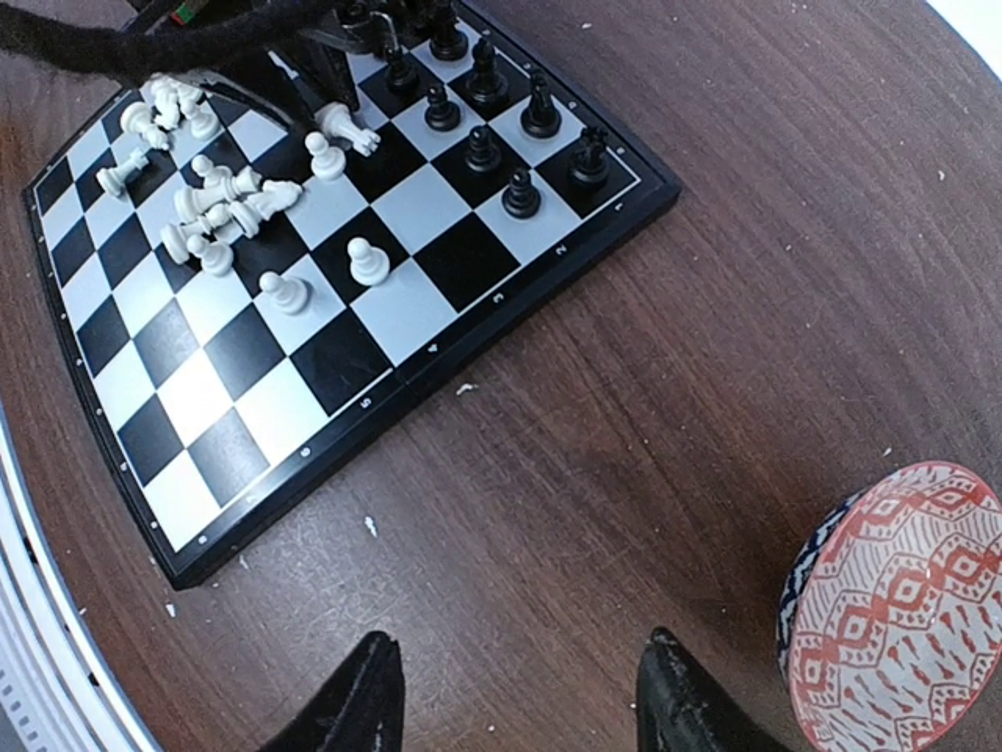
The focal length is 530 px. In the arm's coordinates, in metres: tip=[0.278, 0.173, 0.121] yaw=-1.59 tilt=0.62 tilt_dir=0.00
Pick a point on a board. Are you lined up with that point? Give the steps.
Board: pixel (224, 403)
Where the gripper would land if it went straight down: (521, 569)
Error right in the image ≈ -0.122 m
Error up in the image ≈ 0.066 m
Image right, in the arm's axes = (cos(yaw), sin(yaw)) = (cos(-1.59), sin(-1.59)) = (-0.019, -1.000)
Image up, in the arm's axes = (-sin(yaw), cos(yaw)) = (1.000, -0.019)
Move = error right × image right + error up × image up = -0.122 × (-0.019, -1.000) + 0.066 × (1.000, -0.019) = (0.068, 0.121) m
Target = tip + move = (0.278, 0.173) + (0.068, 0.121) = (0.346, 0.294) m
Distance to move = √(0.068² + 0.121²) = 0.139 m
Lined up (within 0.02 m)? 0.139 ≥ 0.02, so no
